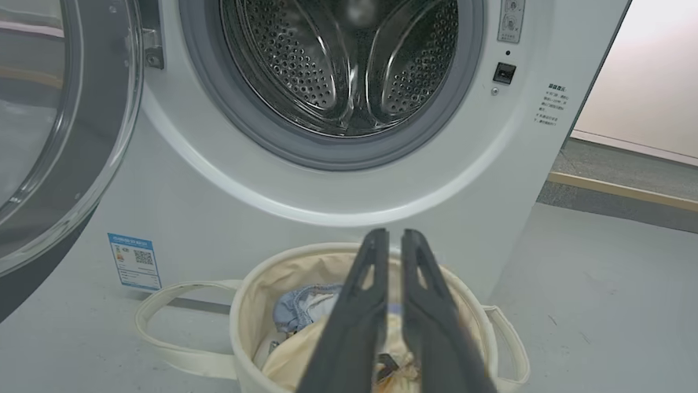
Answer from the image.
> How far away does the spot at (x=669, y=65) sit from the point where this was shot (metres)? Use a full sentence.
The spot at (x=669, y=65) is at a depth of 1.263 metres.
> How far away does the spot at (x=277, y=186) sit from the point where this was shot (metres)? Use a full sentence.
The spot at (x=277, y=186) is at a depth of 0.556 metres.
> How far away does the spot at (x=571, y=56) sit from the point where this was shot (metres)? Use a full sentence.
The spot at (x=571, y=56) is at a depth of 0.394 metres.
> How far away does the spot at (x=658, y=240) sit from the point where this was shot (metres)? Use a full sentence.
The spot at (x=658, y=240) is at a depth of 1.103 metres.
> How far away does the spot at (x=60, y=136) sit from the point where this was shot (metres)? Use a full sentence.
The spot at (x=60, y=136) is at a depth of 0.352 metres.
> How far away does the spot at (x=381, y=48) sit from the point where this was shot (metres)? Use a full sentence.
The spot at (x=381, y=48) is at a depth of 0.785 metres.
